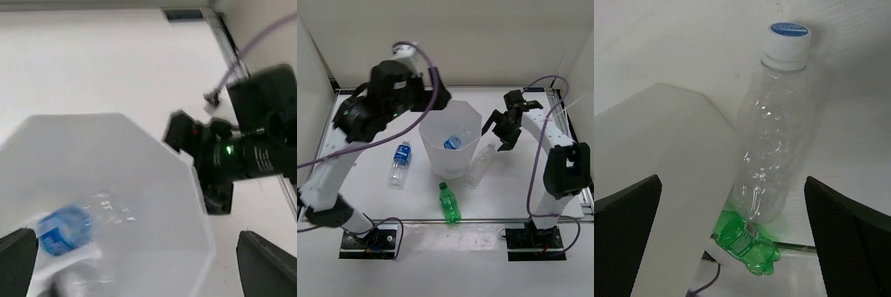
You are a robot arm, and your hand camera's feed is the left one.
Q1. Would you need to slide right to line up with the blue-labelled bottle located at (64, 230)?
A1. No

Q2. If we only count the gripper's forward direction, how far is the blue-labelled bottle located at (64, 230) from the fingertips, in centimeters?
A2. 17.9 cm

